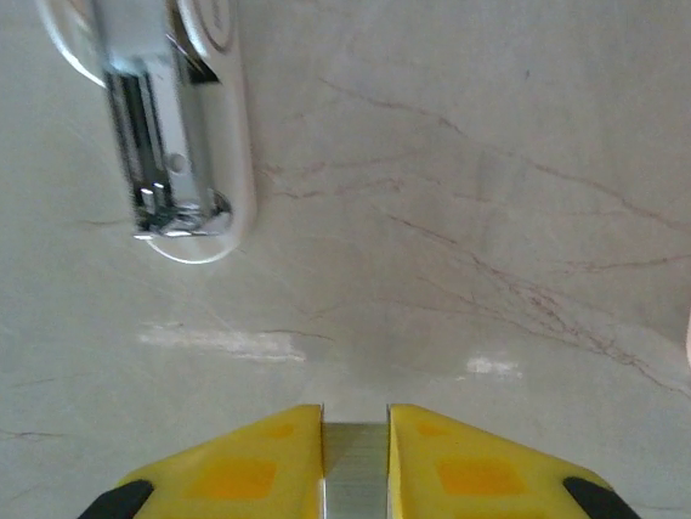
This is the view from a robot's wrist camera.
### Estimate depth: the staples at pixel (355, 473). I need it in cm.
9.5

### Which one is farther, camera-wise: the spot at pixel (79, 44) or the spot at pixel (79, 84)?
spot at pixel (79, 84)

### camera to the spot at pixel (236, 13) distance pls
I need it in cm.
10.1

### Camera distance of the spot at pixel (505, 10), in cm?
9.6

